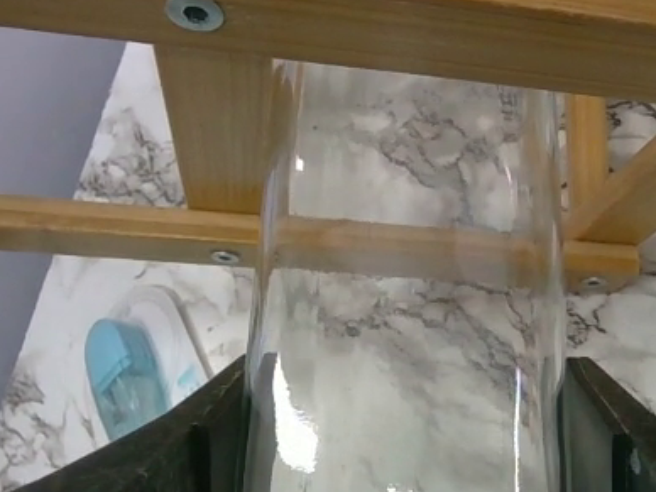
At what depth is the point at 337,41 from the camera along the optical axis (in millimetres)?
116

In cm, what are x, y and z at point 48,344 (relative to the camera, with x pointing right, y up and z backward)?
(-14.8, -5.4, -42.2)

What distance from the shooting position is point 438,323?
119 millimetres

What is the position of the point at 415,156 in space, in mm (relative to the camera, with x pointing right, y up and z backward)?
(15, 16, -128)

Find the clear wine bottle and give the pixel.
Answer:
(403,225)

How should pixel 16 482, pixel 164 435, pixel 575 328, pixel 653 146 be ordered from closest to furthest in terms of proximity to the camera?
1. pixel 164 435
2. pixel 653 146
3. pixel 575 328
4. pixel 16 482

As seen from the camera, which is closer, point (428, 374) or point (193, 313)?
point (428, 374)

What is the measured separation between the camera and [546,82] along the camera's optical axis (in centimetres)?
11.8

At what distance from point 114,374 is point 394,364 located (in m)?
0.251

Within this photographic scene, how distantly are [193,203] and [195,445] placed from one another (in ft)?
0.347

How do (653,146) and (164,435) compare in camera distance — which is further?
(653,146)

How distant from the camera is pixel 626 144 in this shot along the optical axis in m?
0.226

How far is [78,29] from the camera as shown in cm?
12.3

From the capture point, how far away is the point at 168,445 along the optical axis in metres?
0.100

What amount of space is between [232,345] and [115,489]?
0.776 feet

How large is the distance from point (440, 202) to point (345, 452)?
0.044 meters

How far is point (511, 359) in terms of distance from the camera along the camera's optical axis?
0.118 m

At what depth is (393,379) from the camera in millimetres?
116
